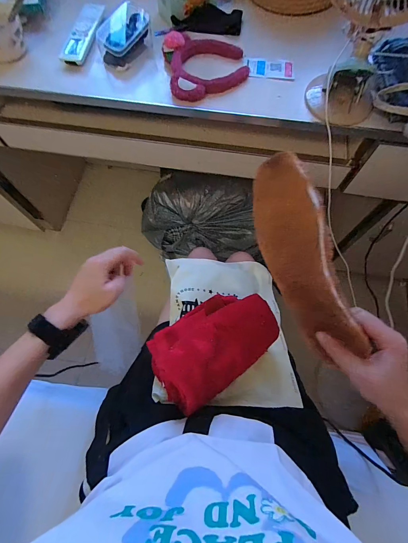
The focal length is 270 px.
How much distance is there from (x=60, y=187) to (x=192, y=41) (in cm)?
89.7

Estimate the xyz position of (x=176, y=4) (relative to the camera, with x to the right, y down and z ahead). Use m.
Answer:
(-0.062, -0.593, 0.603)

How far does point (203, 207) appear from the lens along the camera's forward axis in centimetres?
100.2

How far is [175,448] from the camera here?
1.022 ft

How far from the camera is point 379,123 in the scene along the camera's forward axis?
1.763ft

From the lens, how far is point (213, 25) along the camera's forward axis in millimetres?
631

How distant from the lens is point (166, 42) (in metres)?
0.55

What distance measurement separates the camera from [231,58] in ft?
1.90

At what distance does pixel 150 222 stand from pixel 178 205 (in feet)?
0.55

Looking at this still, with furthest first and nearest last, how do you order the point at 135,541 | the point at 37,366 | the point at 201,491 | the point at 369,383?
1. the point at 37,366
2. the point at 369,383
3. the point at 201,491
4. the point at 135,541

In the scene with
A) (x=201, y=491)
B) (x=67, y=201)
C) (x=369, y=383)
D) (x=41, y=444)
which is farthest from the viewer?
(x=67, y=201)

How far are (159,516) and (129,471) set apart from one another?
85 mm

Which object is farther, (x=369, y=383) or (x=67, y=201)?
(x=67, y=201)

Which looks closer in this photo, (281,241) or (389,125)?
(281,241)

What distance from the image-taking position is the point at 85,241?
1337 millimetres

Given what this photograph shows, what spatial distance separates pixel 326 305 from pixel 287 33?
2.140ft

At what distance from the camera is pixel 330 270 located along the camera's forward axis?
303mm

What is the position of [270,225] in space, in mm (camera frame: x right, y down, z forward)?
(83, -57, 335)

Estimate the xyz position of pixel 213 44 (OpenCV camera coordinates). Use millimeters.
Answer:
(20, -478, 571)

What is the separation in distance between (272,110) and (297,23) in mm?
238

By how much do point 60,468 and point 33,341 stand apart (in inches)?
10.94

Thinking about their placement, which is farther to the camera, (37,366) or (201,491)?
(37,366)

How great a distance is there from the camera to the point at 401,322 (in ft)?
3.87
